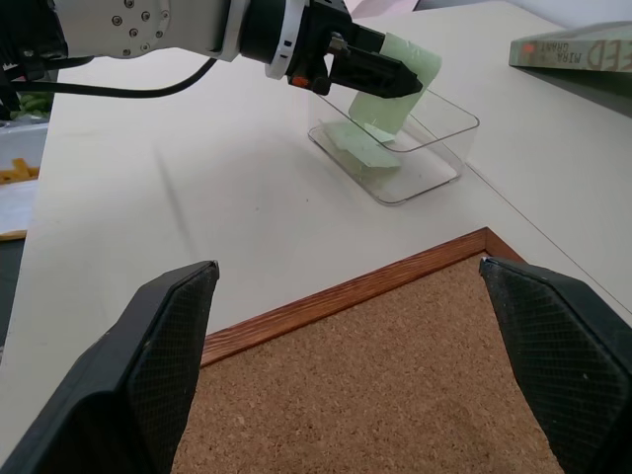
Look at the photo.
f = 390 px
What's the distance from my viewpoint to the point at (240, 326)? 9.4 inches
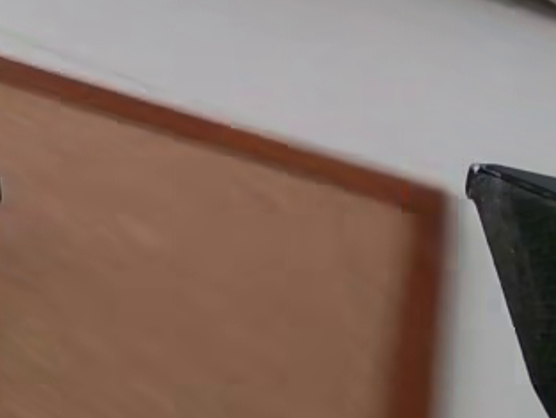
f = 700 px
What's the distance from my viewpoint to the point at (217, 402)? 8.7 inches
